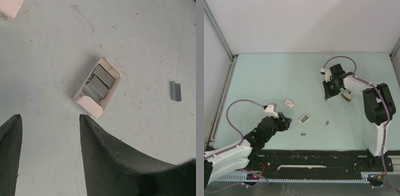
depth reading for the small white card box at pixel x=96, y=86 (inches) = 9.4
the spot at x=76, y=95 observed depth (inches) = 8.7
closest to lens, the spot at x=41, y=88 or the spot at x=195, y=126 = spot at x=41, y=88
